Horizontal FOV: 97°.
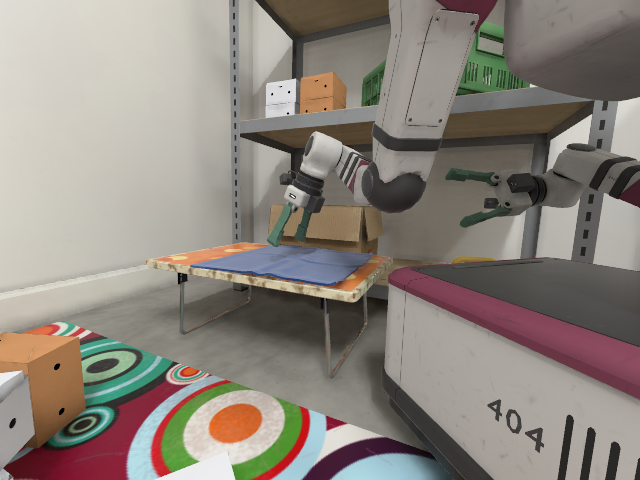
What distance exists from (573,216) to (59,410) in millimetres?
1404

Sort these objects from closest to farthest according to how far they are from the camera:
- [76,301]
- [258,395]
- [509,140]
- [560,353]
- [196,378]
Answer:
[560,353], [258,395], [196,378], [76,301], [509,140]

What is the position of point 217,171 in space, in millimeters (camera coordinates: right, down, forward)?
(-459, -307, 1262)

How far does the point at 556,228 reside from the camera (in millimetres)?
995

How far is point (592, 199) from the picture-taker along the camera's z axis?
60.3 cm

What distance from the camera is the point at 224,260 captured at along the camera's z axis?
642 mm

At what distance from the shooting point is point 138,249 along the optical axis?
0.962m

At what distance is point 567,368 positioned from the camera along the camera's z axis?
0.198 m

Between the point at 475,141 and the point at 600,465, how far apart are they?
1096mm

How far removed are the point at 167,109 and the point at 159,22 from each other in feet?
0.917

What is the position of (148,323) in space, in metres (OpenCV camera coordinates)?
(-0.456, 0.222, 0.750)

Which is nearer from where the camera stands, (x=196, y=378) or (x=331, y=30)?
(x=196, y=378)

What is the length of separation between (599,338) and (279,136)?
111.2 centimetres

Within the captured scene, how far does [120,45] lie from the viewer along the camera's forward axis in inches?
33.95

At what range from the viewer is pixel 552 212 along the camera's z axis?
39.14 inches

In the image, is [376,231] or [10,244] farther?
[376,231]

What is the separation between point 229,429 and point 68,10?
42.52 inches

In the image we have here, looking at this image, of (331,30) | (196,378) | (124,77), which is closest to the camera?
(196,378)

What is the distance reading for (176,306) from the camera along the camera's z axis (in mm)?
874

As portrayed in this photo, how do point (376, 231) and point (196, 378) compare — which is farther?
point (376, 231)

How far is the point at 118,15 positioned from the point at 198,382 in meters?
1.069

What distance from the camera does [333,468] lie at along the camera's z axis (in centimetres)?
35.2

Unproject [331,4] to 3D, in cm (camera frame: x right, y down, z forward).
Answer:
(4.4, -90.7, 108.5)
